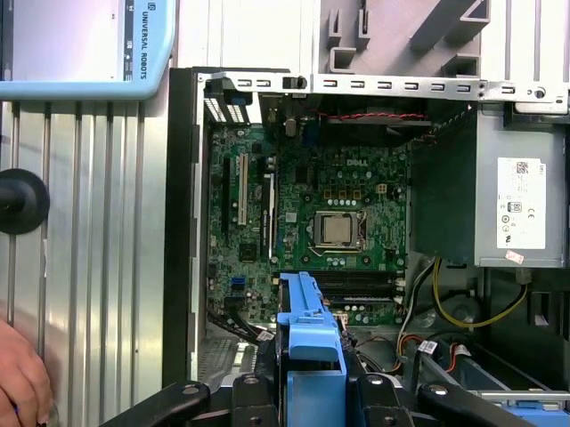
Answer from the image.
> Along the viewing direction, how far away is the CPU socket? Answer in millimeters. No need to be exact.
431
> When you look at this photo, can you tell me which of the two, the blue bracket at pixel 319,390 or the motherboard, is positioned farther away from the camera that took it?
motherboard
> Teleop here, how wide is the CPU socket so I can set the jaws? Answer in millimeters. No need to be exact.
65
